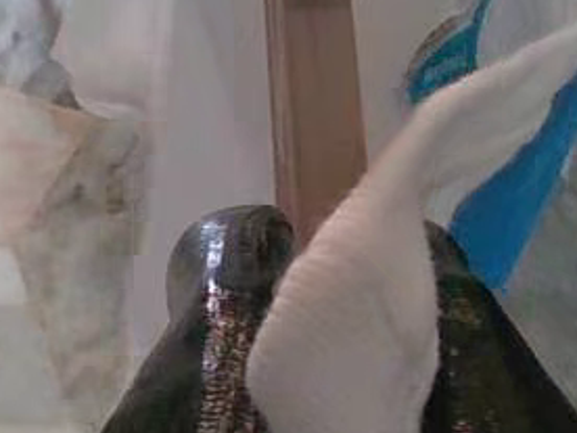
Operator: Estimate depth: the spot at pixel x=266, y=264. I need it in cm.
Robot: 7.4 cm.
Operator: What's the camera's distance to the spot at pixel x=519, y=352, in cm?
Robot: 6.7 cm.
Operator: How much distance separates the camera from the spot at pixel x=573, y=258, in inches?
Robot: 38.3 in.
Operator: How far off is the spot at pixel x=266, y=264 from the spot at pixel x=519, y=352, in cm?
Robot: 2.2 cm.
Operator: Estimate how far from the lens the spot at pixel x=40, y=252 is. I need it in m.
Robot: 0.880 m.
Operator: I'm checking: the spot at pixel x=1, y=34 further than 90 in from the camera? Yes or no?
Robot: No.
